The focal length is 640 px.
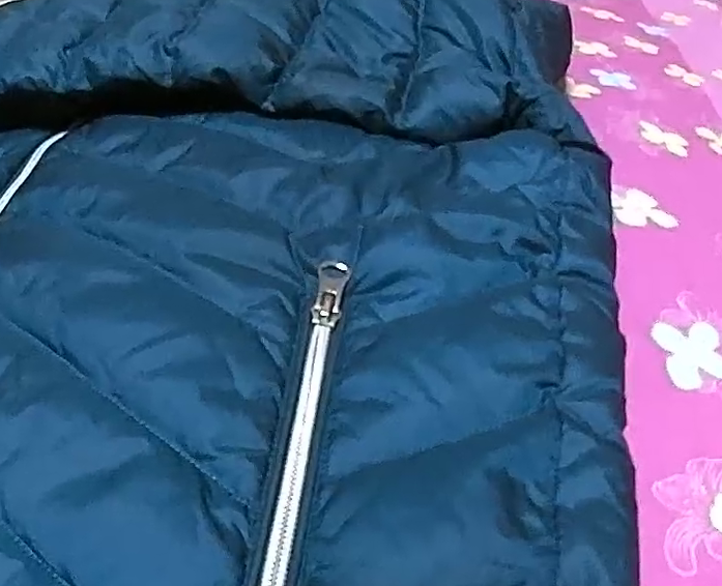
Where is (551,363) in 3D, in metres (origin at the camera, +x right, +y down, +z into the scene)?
(0.058, 0.019, 0.187)

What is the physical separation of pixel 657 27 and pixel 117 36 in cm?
55.4

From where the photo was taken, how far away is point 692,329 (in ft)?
0.803

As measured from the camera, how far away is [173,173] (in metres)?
0.265

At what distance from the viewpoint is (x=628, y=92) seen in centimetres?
43.4

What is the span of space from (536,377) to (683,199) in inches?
8.22

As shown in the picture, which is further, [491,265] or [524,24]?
[524,24]

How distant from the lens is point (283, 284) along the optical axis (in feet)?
0.704

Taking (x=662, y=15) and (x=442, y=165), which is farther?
(x=662, y=15)

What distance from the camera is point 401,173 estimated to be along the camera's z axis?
26.6 cm

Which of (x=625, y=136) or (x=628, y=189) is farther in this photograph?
(x=625, y=136)

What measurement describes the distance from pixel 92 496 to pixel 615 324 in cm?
18.0

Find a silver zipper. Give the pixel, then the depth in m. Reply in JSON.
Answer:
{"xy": [285, 534], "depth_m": 0.147}

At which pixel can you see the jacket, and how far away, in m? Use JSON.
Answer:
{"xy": [114, 389], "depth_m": 0.176}

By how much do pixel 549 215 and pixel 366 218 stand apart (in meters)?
0.072

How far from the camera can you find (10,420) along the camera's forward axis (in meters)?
0.165

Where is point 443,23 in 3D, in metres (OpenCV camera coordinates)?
(0.051, -0.155, 0.337)

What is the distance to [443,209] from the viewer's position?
9.50 inches

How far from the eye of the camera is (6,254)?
22.8 cm
